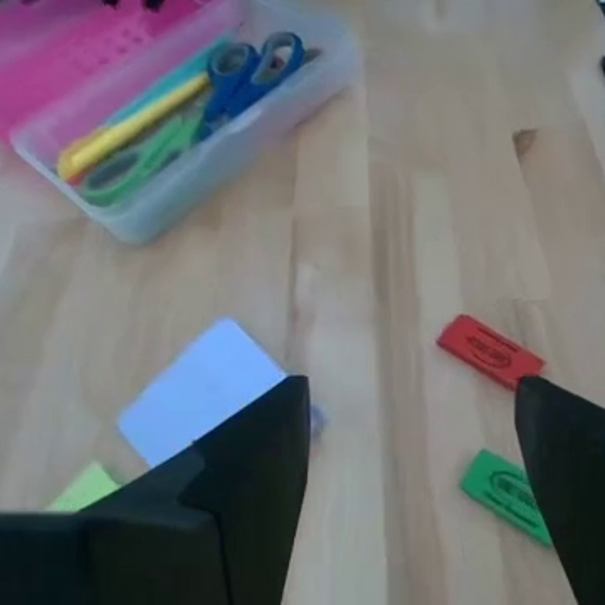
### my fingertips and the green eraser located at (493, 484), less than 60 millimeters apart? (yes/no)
No.

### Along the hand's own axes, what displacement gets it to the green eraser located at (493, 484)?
43 millimeters to the right, 92 millimeters down and 92 millimeters forward.

